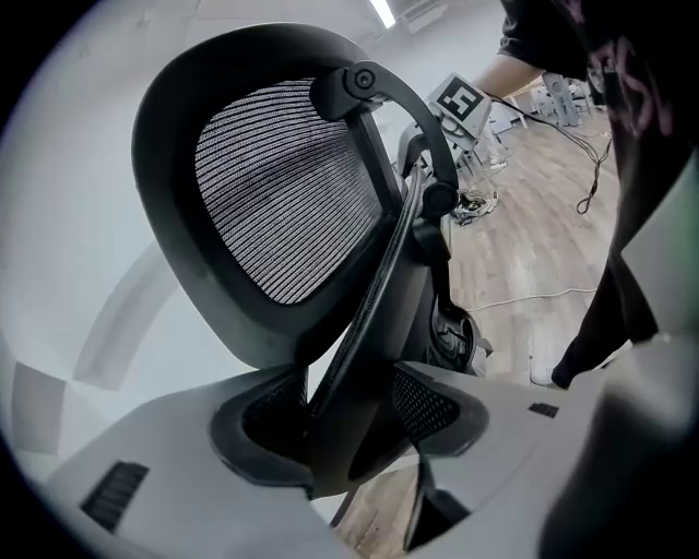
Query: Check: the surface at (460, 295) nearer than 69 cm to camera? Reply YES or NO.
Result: NO
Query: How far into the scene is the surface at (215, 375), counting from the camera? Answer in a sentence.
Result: It's about 54.9 cm away.
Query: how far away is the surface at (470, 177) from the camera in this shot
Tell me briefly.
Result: About 188.2 cm from the camera.
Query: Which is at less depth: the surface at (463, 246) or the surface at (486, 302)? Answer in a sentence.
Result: The surface at (486, 302) is nearer the lens.
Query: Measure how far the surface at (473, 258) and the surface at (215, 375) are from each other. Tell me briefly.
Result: About 184.7 cm apart.
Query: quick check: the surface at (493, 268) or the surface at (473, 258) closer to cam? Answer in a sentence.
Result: The surface at (493, 268) is closer to the camera.
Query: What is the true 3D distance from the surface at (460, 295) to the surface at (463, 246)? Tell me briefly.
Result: Roughly 53.1 cm.
